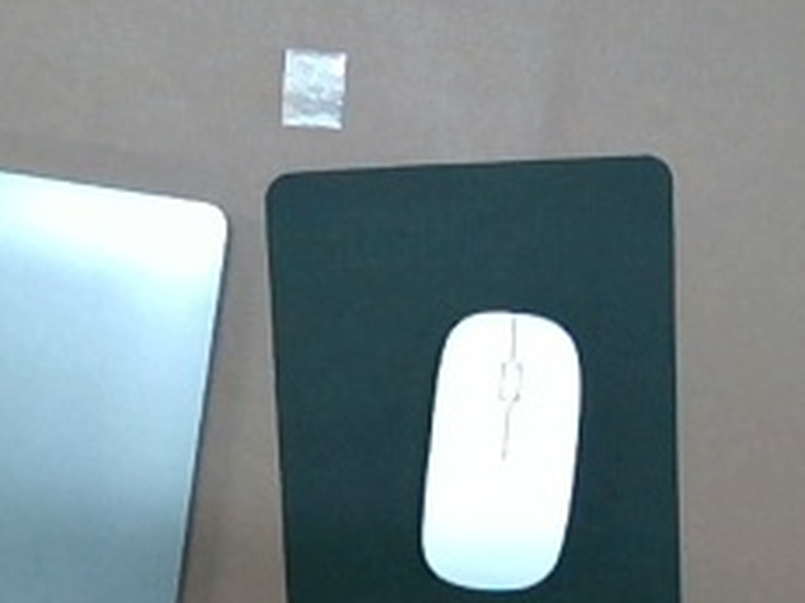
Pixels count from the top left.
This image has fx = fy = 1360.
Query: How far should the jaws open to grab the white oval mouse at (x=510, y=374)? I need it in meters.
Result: roughly 0.060 m
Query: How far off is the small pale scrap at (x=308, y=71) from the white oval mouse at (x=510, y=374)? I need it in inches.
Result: Somewhere around 5.7 in.
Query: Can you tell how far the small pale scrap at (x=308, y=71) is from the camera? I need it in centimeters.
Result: Somewhere near 53.7 cm.
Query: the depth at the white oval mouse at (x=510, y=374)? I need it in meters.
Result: 0.550 m from the camera.
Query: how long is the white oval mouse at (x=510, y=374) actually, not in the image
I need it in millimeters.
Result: It measures roughly 115 mm.
